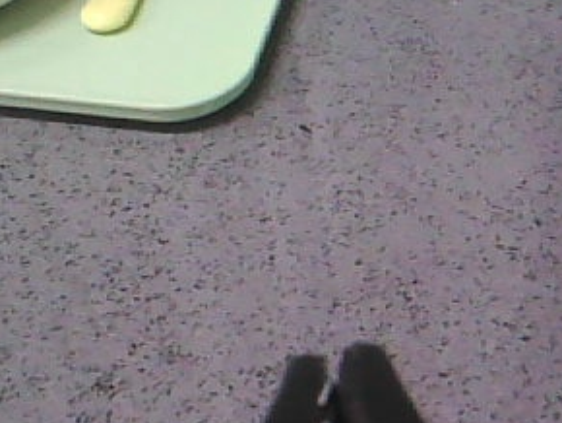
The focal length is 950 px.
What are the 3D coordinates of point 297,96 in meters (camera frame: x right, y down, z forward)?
(0.007, -0.048, 0.394)

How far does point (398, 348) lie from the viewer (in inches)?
11.89

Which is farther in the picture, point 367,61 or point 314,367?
point 367,61

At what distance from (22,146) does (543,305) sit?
207mm

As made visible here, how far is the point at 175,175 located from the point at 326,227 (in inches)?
2.51

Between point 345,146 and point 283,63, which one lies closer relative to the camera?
point 345,146

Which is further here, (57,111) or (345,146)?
(57,111)

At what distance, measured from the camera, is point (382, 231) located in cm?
33.8

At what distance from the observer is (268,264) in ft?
1.08

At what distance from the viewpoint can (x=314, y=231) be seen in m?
0.34

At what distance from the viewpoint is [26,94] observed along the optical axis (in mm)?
385

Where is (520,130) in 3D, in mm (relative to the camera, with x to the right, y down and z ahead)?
(95, -32, 372)

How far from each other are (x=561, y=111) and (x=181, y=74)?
0.16 metres

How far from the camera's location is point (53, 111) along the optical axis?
15.57 inches

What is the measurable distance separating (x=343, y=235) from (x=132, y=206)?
0.08 meters

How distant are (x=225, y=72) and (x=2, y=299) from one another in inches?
5.33

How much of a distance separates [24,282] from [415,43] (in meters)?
0.20

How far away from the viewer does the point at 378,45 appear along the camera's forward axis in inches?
16.41

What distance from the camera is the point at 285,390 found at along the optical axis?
0.337 ft

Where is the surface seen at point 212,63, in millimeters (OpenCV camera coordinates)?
(-29, -64, 409)

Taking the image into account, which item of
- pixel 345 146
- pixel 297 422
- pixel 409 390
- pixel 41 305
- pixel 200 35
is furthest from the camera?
pixel 200 35

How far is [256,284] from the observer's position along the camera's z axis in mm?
324

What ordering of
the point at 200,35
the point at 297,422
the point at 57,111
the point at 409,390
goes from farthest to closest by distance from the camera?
the point at 200,35
the point at 57,111
the point at 409,390
the point at 297,422
